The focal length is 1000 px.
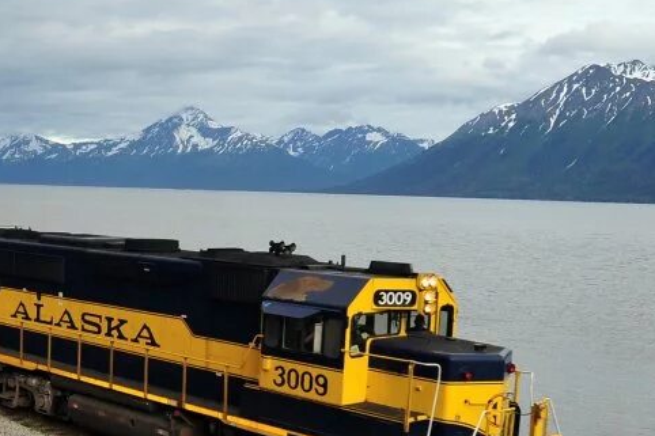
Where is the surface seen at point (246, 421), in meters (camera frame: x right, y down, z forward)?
(-1.40, 3.49, 16.98)

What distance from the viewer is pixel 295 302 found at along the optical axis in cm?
1604

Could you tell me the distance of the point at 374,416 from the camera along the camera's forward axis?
1544 cm

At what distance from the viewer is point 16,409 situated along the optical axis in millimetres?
22104

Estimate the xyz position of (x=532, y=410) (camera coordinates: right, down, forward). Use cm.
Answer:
(312, 301, 1601)

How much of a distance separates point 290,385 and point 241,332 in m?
1.60

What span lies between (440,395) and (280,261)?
3894 millimetres

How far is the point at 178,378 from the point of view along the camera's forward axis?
60.0ft

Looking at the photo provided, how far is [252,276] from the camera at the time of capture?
17185 mm

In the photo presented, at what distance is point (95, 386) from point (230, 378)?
3.89 m

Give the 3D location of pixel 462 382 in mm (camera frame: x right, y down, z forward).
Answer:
(1931, 2415, 14945)

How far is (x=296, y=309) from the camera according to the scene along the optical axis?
15.9 metres

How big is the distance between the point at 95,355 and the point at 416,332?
281 inches

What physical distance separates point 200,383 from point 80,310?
3875mm

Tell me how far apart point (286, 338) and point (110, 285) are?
17.1ft

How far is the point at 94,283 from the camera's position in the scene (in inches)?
794

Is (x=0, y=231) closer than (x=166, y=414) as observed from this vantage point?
No

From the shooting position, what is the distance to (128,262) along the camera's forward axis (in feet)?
63.4

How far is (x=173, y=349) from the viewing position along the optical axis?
60.3 feet
